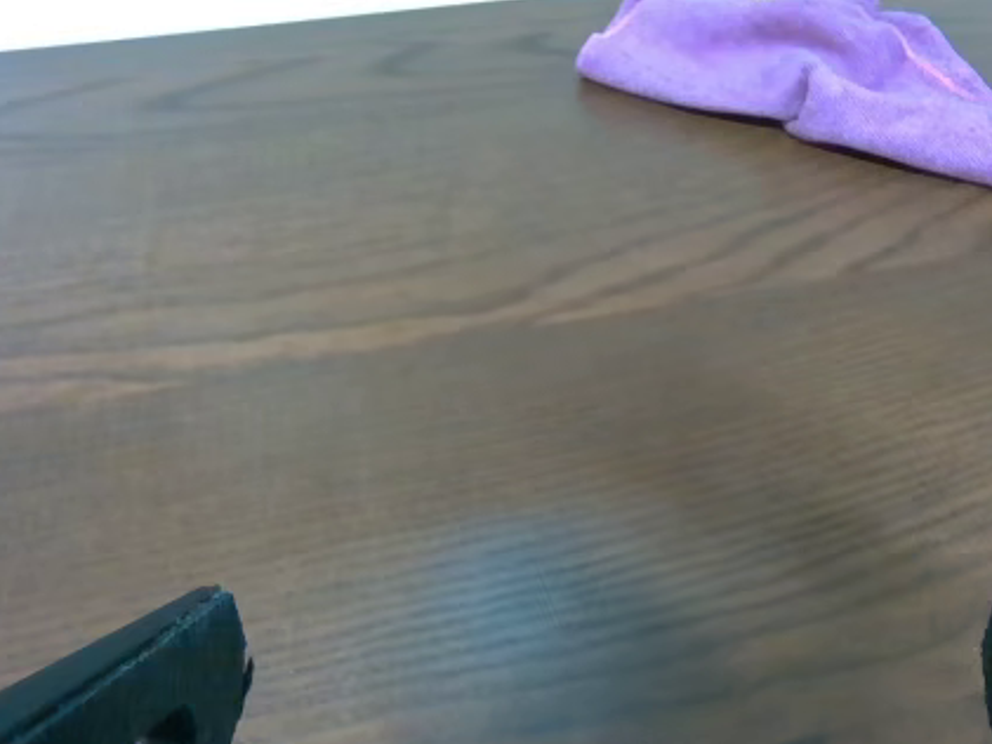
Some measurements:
Is 18 cm more than the distance from the fingertips to the purple cloth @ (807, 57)? Return a boolean.
Answer:
False
